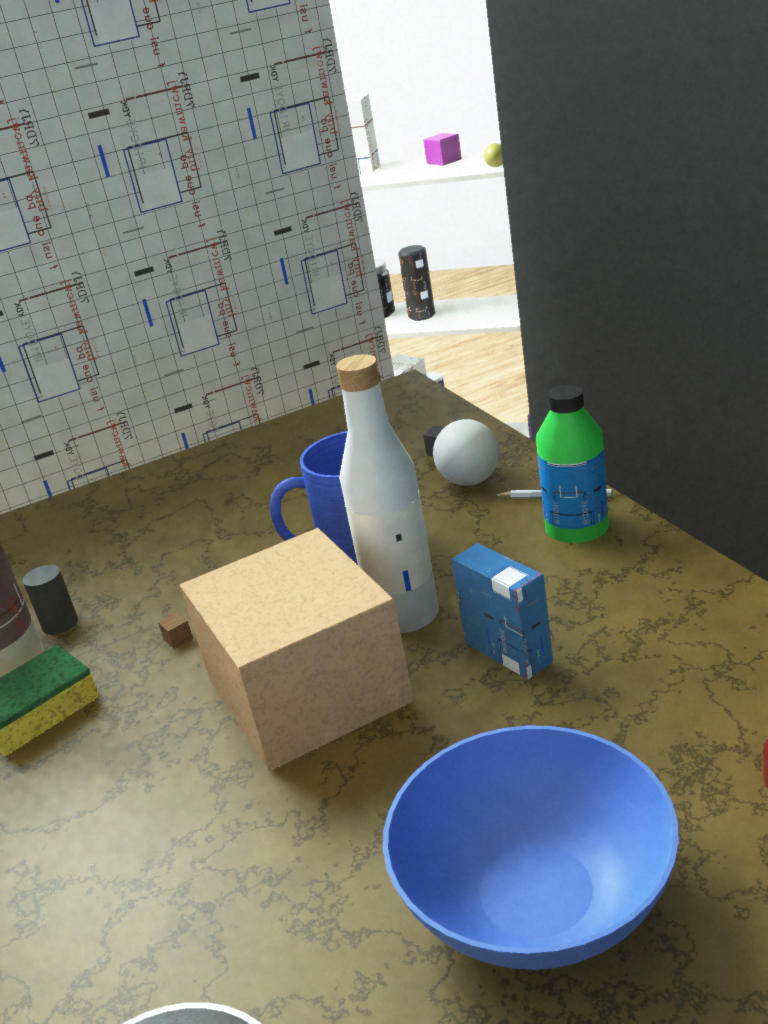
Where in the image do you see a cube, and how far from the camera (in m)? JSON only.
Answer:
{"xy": [175, 630], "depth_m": 0.905}

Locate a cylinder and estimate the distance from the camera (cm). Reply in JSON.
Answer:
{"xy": [50, 599], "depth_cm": 94.4}

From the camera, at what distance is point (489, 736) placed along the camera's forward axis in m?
0.672

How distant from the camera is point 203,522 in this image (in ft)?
3.603

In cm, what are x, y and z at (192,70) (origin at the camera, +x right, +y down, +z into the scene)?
(-21.7, -50.0, 119.3)

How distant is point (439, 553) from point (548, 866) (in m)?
0.378

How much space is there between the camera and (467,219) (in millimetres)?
3966

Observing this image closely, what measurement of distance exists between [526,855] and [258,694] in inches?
8.24

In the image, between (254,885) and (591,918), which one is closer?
(591,918)

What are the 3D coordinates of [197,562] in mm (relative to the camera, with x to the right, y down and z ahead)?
(-182, 49, 1030)

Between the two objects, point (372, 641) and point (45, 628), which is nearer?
point (372, 641)

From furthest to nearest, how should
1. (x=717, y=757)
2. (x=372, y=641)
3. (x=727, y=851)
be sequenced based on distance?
(x=372, y=641) → (x=717, y=757) → (x=727, y=851)

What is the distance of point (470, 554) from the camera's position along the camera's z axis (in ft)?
2.653

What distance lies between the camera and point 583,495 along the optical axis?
0.924 meters

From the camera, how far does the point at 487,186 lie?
3.881 m

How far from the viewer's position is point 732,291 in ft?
3.345

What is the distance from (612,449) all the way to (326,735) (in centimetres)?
68.4

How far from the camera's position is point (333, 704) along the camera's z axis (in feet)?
2.501

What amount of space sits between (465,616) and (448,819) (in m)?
0.204
